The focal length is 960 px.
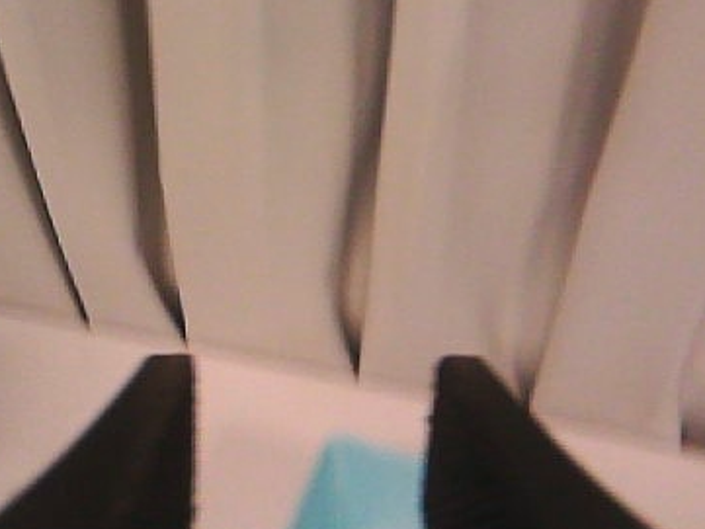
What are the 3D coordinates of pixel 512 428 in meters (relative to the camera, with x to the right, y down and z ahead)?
(0.015, 0.016, 0.095)

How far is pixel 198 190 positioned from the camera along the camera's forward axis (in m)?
0.563

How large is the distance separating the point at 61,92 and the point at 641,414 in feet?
1.342

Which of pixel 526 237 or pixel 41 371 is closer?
pixel 526 237

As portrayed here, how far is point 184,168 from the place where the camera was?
55.3cm

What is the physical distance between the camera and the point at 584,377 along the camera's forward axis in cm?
62.1

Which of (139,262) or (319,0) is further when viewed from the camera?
(139,262)

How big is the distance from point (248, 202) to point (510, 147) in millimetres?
154

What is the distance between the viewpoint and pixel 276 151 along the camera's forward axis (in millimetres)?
524

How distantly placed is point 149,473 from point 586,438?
23.81 inches

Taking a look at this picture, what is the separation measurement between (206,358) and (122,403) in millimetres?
606

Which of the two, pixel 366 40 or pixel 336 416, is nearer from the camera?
pixel 366 40

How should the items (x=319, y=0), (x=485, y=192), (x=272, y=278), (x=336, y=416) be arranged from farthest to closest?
(x=336, y=416), (x=272, y=278), (x=485, y=192), (x=319, y=0)

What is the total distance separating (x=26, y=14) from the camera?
19.11 inches

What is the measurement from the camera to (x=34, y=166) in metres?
0.611

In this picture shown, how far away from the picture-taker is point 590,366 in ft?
1.997

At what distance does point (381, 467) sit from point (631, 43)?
0.253 m

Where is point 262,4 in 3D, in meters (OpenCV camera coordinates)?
(-0.043, -0.126, 0.457)

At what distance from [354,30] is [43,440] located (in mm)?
356

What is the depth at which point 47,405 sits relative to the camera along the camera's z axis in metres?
0.668

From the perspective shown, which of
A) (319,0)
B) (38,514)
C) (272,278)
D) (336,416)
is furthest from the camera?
(336,416)

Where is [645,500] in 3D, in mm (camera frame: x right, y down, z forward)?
(183, 147, 627)

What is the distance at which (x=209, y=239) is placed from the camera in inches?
23.43
